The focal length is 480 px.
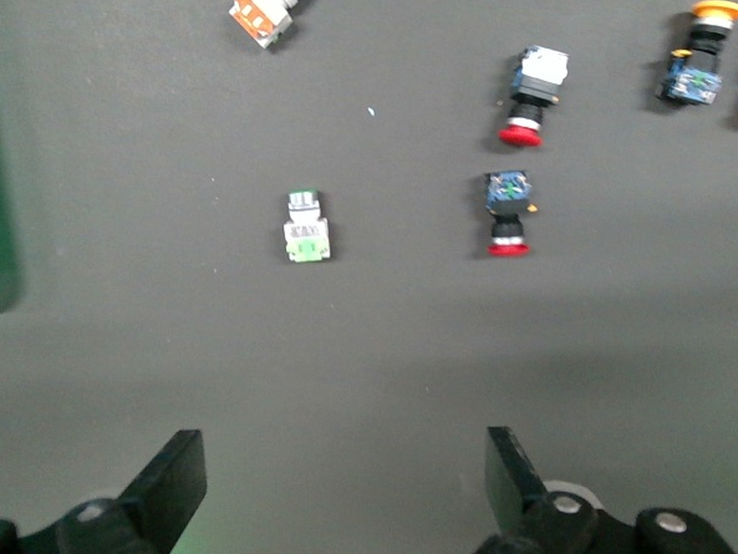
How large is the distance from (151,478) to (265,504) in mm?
468

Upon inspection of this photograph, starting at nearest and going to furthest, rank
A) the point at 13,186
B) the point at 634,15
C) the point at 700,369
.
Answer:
the point at 634,15 < the point at 13,186 < the point at 700,369

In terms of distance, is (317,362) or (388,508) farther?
(388,508)

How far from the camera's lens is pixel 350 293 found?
47.7cm

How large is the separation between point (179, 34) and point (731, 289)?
579 millimetres

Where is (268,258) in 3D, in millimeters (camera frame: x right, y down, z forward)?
(-97, -18, 467)

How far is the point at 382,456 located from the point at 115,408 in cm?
28.7

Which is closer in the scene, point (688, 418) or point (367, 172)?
point (367, 172)

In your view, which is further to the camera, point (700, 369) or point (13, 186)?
point (700, 369)

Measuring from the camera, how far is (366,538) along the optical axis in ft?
1.807

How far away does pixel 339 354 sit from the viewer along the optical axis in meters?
0.493

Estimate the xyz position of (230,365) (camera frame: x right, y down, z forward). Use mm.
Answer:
(-141, 90, 495)

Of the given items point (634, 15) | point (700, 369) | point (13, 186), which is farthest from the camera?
point (700, 369)

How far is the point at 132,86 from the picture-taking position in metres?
0.426

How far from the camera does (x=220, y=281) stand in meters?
0.472

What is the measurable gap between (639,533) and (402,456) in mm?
449

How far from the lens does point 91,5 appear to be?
1.342 ft

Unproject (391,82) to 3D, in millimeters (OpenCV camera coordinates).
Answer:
(20, -172, 427)

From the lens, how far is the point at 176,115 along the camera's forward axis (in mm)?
432

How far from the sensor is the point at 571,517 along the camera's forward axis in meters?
0.100

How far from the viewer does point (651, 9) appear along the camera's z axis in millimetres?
413

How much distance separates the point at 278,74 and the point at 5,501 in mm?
543

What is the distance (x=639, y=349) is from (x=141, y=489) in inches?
19.94
